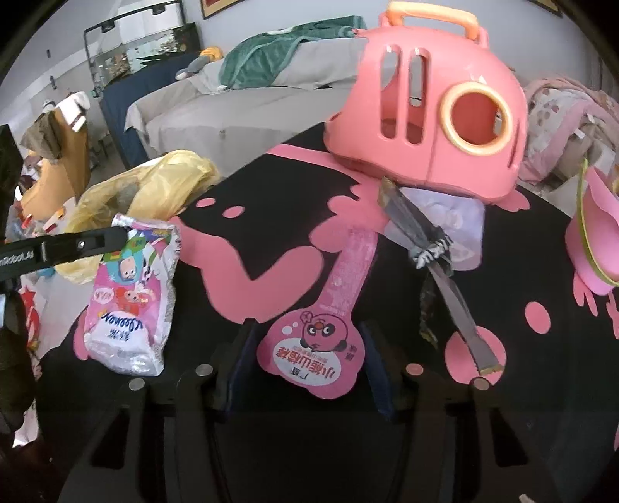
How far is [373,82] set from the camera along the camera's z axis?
13.9cm

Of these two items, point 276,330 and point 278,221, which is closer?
point 276,330

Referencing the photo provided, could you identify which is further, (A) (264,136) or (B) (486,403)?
(A) (264,136)

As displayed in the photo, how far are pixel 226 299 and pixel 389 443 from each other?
129 mm

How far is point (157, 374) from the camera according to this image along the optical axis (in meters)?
0.116

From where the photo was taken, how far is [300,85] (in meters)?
1.019

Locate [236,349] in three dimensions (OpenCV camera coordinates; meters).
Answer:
(-0.029, 0.035, 0.089)

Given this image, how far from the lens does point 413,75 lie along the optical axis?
689 mm

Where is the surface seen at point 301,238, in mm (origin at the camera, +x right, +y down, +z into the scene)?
(-4, -18, 175)

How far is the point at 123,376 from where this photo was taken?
0.114 metres

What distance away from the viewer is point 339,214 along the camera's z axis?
188mm

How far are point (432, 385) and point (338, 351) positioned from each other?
4.8 cm

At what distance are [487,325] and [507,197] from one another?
6.60 inches

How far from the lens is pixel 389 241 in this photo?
0.541ft

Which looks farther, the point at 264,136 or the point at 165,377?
the point at 264,136

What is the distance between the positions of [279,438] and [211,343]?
6.9 centimetres

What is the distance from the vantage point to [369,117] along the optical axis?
0.163m

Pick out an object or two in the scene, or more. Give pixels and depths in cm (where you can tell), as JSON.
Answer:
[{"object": "flat pink lollipop-shaped wrapper", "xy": [317, 348], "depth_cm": 10.7}, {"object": "pink scoop", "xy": [596, 240]}, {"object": "silver foil wrapper", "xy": [132, 303], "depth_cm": 12.3}, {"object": "pink toy carrier", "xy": [426, 112], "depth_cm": 13.4}]
